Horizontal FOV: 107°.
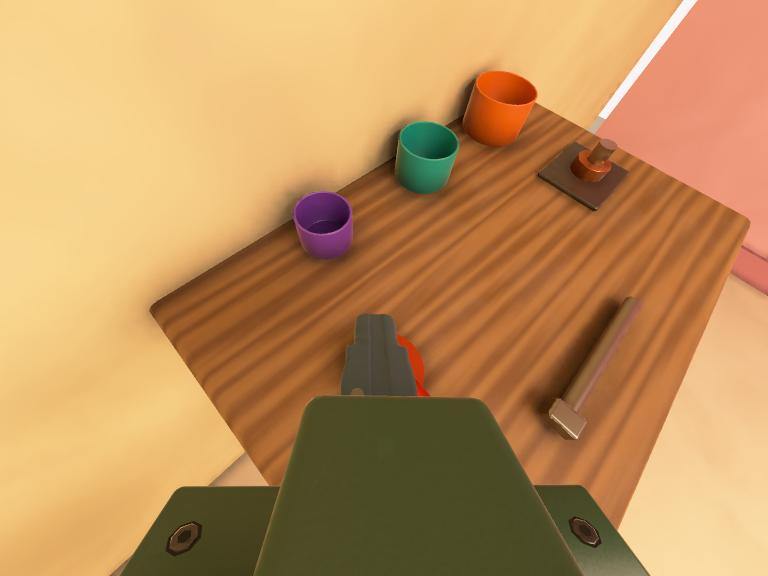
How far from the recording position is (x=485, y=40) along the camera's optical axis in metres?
0.368

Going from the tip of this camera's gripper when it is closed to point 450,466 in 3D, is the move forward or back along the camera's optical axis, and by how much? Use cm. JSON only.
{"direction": "back", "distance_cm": 13.1}

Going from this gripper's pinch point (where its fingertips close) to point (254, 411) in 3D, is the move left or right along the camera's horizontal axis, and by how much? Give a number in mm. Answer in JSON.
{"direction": "left", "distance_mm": 101}

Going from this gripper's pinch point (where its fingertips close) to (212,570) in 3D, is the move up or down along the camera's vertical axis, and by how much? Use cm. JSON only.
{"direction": "down", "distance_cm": 1.9}

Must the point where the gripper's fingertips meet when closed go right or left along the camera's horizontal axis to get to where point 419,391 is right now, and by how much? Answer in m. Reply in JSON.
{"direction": "right", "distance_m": 0.029}

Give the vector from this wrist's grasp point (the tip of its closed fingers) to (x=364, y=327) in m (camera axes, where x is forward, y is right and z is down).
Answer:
(-0.022, -0.004, -0.003)

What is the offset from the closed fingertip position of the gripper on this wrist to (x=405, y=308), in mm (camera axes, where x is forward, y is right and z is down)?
(121, 27, -2)

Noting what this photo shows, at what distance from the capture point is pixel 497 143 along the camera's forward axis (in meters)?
0.415

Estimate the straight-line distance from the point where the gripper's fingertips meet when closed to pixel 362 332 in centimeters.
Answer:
2.7

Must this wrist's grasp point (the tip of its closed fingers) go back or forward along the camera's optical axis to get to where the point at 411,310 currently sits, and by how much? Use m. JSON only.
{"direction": "forward", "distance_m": 0.120}

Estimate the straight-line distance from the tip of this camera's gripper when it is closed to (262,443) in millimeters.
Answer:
146

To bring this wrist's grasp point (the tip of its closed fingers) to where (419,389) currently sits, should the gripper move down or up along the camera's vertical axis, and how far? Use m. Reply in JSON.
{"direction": "down", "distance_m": 0.045}

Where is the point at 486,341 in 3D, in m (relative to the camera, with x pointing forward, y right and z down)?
(0.278, 0.100, 0.052)

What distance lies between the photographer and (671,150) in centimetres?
126.4

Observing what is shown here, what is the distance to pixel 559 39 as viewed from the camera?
52.4 centimetres

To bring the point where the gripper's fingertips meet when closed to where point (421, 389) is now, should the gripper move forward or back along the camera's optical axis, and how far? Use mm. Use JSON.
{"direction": "forward", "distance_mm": 22}

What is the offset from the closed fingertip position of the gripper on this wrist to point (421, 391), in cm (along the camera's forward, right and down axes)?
(2.1, 3.0, 4.6)
